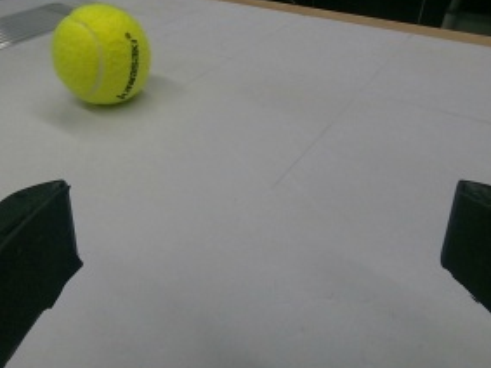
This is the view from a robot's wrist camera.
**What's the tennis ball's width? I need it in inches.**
2.4 inches

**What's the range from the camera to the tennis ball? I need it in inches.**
9.2 inches

